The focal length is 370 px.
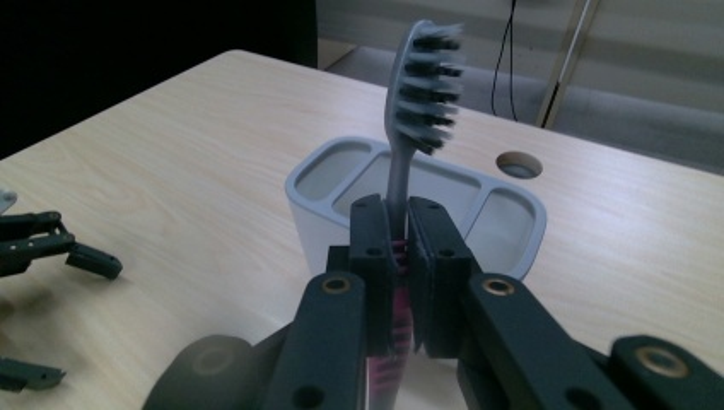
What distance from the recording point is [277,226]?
362mm

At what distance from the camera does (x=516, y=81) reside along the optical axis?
1.593m

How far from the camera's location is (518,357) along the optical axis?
0.175 feet

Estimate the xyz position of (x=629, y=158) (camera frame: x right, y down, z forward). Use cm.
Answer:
(30.6, -5.4, 41.9)

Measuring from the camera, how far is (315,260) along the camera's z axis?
0.862ft

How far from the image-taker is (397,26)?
64.21 inches

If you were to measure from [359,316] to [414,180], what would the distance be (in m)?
0.207

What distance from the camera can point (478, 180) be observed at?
229mm

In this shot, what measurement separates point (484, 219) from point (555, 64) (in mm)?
1463

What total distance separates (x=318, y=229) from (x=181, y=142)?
1.093 feet

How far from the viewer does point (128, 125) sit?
513 millimetres

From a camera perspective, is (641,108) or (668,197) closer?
(668,197)

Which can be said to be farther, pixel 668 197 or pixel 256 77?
pixel 256 77

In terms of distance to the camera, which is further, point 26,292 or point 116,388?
point 26,292

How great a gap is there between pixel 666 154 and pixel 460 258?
1882mm

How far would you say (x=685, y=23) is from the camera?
3.792 feet

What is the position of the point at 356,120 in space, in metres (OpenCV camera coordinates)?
(-0.006, -0.115, 0.499)
